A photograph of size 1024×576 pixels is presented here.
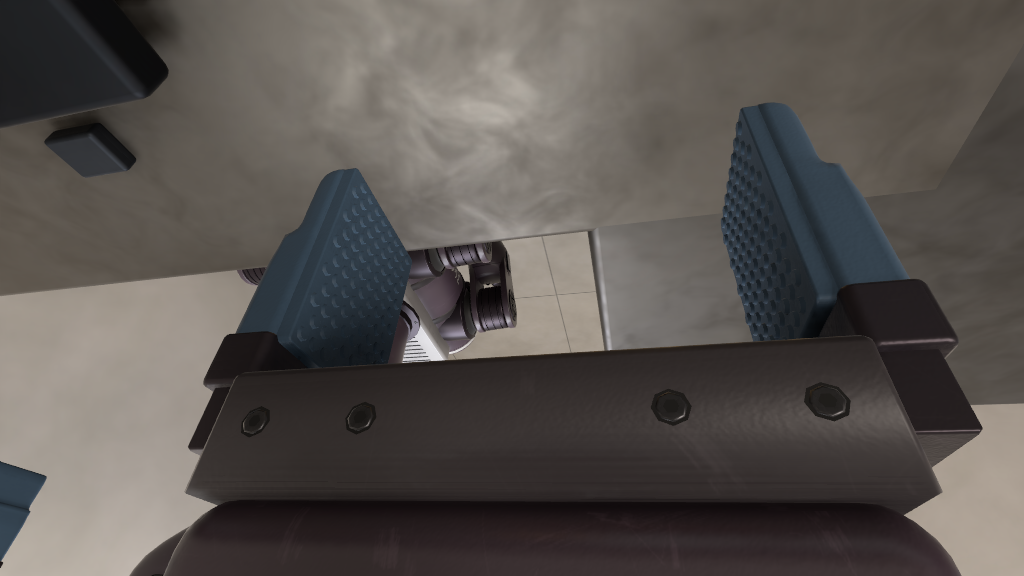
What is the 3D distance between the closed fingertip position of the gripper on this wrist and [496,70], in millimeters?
248

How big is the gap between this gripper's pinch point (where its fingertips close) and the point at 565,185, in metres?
0.300

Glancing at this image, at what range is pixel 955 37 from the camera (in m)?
0.305

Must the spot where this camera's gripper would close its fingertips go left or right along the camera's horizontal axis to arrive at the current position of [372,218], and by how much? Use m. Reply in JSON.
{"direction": "left", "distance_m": 0.046}

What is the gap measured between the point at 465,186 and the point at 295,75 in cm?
15.3

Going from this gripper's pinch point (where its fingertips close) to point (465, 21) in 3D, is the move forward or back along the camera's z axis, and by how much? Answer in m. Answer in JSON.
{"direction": "forward", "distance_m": 0.186}

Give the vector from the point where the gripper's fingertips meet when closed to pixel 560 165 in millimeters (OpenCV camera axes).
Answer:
(31, -78, 274)

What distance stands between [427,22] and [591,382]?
320mm

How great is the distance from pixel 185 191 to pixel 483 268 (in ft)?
2.126

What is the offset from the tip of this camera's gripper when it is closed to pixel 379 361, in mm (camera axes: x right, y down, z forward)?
(-44, 43, -3)

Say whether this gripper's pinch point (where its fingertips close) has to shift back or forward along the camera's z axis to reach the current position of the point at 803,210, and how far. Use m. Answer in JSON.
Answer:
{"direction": "back", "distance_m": 0.045}

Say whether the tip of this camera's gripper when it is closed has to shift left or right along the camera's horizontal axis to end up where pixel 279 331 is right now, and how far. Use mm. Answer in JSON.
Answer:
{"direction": "left", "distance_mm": 55}

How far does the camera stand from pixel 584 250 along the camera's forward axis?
164.0 centimetres

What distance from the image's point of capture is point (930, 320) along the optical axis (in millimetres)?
65

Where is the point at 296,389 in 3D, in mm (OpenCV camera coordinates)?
(-34, 16, 76)

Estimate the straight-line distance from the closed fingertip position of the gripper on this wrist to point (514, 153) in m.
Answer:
0.280

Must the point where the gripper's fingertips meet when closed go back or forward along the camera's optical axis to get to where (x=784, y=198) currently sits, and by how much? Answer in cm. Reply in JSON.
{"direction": "back", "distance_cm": 4.2}

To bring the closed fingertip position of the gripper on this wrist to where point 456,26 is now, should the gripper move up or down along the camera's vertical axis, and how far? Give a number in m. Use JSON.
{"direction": "up", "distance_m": 0.148}

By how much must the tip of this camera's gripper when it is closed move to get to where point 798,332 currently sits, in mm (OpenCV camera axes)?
(40, 32, -47)

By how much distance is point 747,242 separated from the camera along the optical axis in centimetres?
10.8
